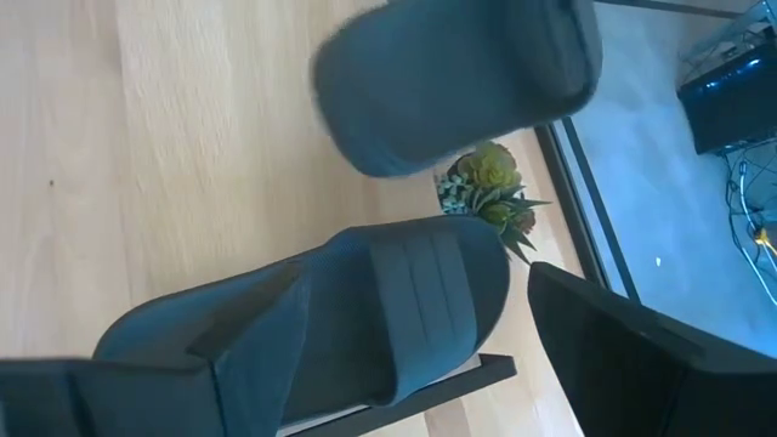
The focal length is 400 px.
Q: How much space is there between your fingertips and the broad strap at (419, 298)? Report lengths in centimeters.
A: I estimate 10.6 cm.
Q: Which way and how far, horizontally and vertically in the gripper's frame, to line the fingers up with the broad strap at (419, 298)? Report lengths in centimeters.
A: The gripper should go 0.5 cm to the right and 5.9 cm down.
